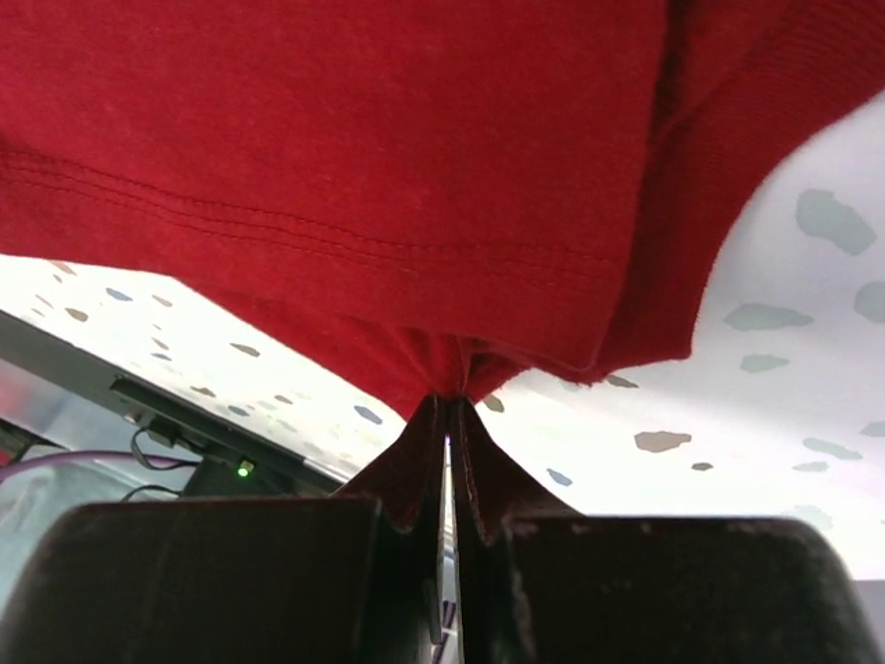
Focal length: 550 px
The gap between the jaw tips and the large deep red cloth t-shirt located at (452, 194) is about 7 centimeters.
